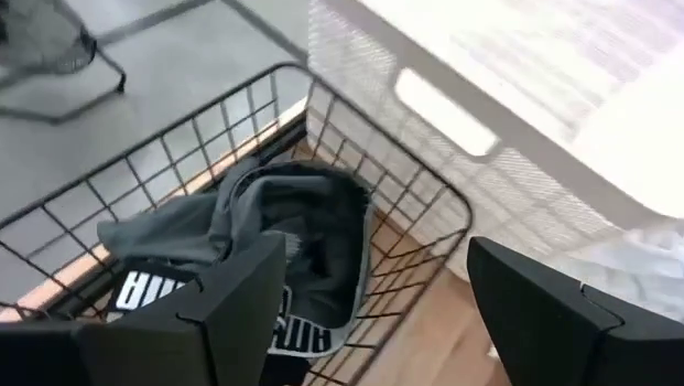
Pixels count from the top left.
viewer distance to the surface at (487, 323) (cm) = 9.4
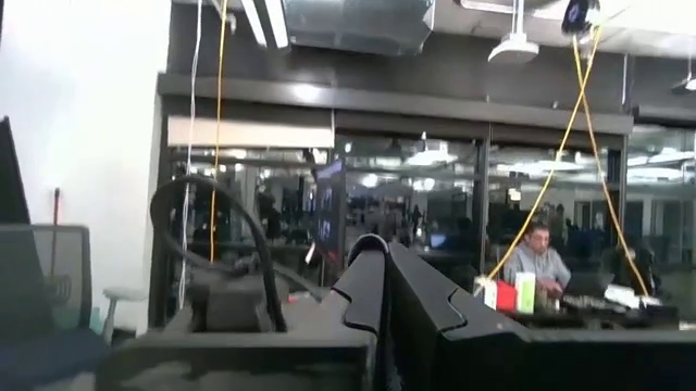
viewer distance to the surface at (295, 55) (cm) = 328.3
